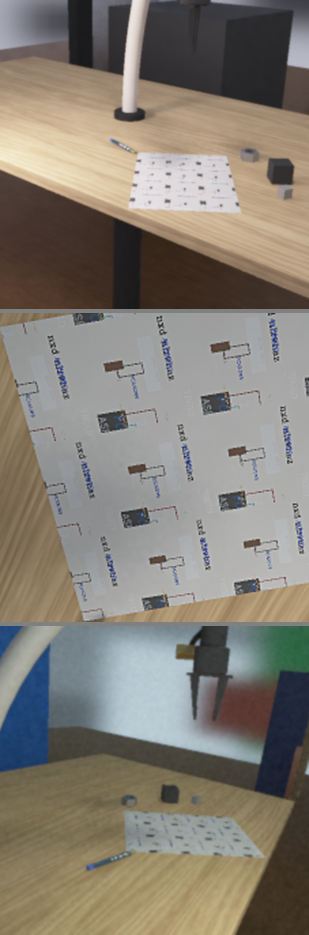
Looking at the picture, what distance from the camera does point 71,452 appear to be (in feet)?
1.34

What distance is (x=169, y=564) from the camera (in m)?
0.43

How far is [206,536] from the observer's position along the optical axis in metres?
0.42

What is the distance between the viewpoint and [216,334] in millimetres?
382

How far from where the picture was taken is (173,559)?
42.5 cm

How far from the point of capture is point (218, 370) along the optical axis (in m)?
0.39
